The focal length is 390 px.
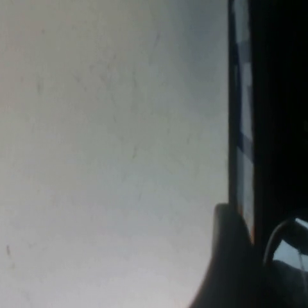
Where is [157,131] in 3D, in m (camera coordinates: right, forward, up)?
(0.002, 0.168, 0.010)

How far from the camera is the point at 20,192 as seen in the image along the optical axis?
6.97 inches

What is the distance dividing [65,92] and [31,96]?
0.57 inches

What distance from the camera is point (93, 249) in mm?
182

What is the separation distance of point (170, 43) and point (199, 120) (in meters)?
0.034

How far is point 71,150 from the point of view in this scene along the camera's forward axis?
172mm

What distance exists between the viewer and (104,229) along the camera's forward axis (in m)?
0.180

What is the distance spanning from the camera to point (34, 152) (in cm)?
17.3

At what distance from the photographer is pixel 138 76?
0.164 metres

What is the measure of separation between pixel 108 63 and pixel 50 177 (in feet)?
0.186

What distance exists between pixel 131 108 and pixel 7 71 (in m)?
0.054

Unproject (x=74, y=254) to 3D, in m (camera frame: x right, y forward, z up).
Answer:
(-0.037, 0.183, -0.048)

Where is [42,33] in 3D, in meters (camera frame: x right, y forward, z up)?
(-0.046, 0.163, 0.050)

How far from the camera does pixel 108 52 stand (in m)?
0.163

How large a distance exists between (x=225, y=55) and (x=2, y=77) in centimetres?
9.4

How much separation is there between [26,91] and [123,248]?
8.2 cm

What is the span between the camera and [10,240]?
0.599ft

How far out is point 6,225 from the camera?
18.1 cm
